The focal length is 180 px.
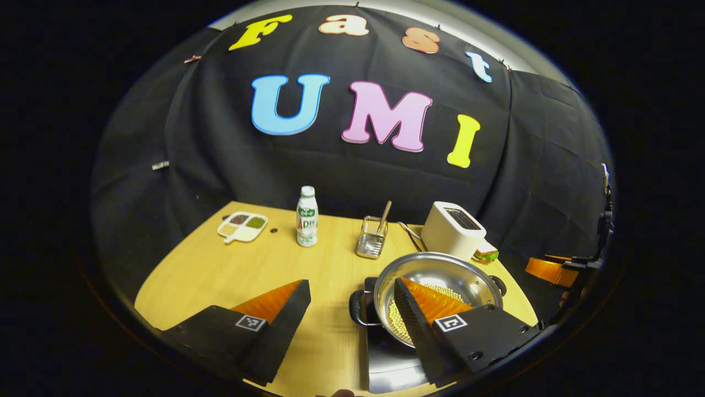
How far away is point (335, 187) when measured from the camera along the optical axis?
76.5 cm

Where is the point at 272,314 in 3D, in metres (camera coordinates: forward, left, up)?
(0.079, 0.048, -0.078)

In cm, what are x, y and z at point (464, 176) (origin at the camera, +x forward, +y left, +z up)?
(77.5, -58.1, 14.8)

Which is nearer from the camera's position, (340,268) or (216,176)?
(340,268)

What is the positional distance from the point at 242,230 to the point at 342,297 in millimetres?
399

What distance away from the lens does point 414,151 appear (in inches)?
28.04

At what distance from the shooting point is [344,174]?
746mm

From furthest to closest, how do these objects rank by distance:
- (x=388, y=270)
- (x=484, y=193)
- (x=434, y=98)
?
(x=484, y=193) > (x=434, y=98) > (x=388, y=270)

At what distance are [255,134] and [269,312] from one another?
2.463 ft

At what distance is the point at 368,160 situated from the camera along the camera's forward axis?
725 millimetres

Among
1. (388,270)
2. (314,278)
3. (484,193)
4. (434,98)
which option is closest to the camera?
(388,270)

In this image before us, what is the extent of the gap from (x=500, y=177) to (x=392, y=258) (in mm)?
878

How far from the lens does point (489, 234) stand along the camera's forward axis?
0.871m

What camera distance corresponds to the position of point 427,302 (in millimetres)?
95

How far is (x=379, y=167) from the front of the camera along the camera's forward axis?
2.431ft

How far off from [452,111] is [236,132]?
979 mm

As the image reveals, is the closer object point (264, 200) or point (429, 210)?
point (264, 200)

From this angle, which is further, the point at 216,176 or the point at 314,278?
the point at 216,176

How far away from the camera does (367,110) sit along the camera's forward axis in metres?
0.627

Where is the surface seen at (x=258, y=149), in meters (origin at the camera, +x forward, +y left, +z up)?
(0.643, 0.399, 0.251)

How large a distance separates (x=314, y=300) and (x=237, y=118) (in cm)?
80.2

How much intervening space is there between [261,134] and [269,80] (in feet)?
0.923

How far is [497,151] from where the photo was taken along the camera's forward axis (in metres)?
0.711
